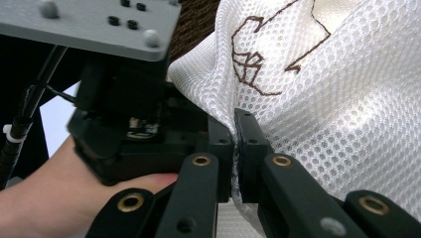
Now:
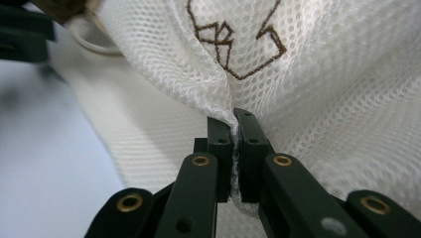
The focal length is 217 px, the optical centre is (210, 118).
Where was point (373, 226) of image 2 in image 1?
on the gripper
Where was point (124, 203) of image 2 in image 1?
on the gripper
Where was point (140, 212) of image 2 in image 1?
on the gripper
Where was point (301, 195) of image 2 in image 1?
on the gripper
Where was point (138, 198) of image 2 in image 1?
on the gripper
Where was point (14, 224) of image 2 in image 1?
out of view
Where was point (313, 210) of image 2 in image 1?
on the gripper
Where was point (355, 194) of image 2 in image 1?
on the gripper
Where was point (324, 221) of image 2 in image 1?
on the gripper
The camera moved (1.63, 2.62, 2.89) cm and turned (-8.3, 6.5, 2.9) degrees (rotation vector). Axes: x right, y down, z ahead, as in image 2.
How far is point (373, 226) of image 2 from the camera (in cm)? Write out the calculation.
Match in image 1: it moves with the camera, so can't triangulate
Depth ≈ 4.9 cm
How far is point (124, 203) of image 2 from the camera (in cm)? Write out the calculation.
Match in image 1: it moves with the camera, so can't triangulate
Depth ≈ 5.8 cm
